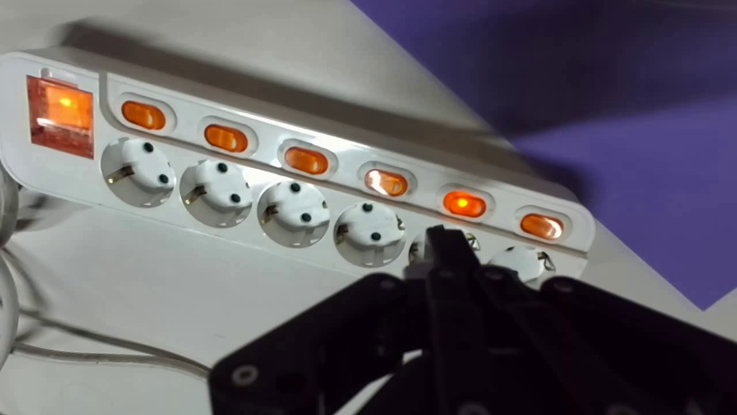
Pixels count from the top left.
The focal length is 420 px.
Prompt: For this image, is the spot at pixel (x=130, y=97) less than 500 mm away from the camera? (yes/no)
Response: Yes

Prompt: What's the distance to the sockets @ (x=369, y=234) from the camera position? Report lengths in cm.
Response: Roughly 24.6 cm.

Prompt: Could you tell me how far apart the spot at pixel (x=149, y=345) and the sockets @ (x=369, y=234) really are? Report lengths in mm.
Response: I'd say 207 mm.

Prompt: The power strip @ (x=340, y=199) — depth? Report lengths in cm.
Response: Its depth is about 22.0 cm.

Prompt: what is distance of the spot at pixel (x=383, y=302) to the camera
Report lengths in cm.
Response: That's 11.2 cm.

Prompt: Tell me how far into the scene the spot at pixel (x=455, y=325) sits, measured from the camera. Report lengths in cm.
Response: 9.5 cm.

